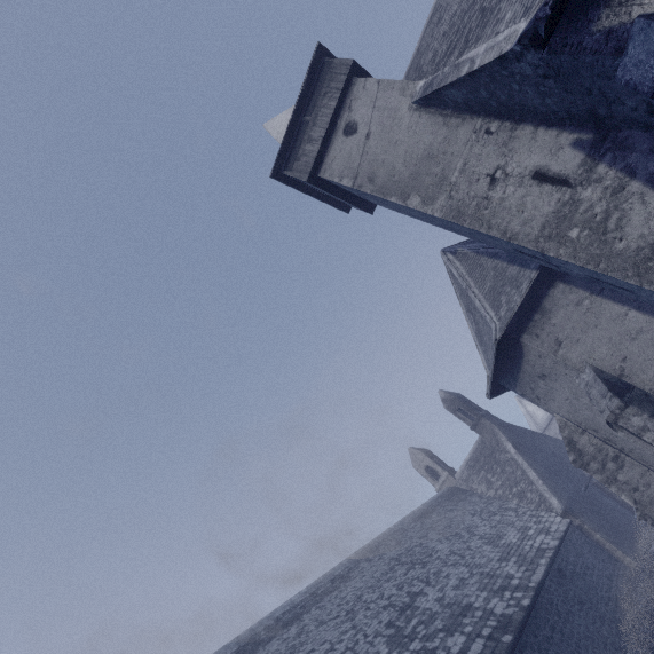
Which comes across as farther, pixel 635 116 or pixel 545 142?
pixel 545 142

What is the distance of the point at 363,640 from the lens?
1257 centimetres

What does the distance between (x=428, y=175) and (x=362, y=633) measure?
14.8 m

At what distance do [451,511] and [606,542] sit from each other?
302 inches

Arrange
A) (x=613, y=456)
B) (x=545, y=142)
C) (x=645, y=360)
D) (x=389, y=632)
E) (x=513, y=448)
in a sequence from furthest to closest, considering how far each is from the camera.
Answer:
(x=513, y=448) > (x=389, y=632) > (x=613, y=456) > (x=645, y=360) > (x=545, y=142)

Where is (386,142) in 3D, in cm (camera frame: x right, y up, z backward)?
(166, 518, -1011)

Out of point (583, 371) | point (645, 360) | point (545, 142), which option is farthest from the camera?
point (583, 371)

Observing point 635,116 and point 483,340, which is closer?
point 635,116

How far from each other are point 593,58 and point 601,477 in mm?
11623

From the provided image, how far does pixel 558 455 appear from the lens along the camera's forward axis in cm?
2566

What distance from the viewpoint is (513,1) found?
20.9 ft

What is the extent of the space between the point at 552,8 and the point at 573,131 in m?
3.12

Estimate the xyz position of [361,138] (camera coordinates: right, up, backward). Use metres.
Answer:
(1.02, 5.64, -10.71)

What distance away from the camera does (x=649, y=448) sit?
1092 centimetres

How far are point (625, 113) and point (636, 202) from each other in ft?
4.88

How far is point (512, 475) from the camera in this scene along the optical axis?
2324cm

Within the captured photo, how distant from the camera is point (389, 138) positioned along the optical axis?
10.0 m

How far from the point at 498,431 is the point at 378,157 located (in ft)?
72.2

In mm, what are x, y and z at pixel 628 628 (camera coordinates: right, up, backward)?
(10048, -10014, -13057)

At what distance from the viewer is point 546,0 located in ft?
15.6

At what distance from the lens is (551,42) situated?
17.6 ft

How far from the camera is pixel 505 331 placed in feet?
38.8

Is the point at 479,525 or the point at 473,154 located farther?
the point at 479,525
